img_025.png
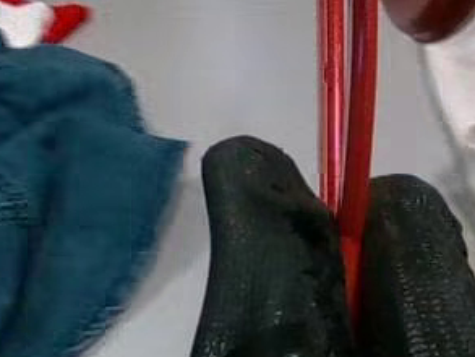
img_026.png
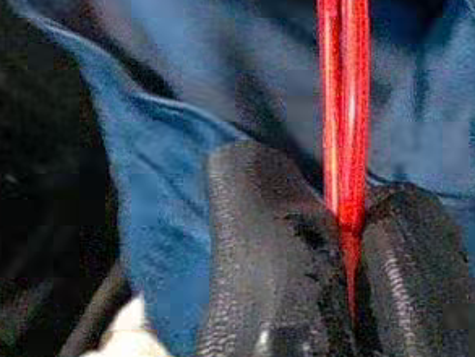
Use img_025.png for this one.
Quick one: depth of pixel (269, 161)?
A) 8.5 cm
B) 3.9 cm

A)

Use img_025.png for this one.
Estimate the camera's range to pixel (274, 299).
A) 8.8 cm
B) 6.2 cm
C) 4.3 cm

B)

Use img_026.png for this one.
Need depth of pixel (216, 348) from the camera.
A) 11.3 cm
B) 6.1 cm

B)

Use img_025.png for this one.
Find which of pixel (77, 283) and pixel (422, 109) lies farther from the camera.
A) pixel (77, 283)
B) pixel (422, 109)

B)

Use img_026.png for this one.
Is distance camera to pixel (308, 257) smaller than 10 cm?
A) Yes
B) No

A)

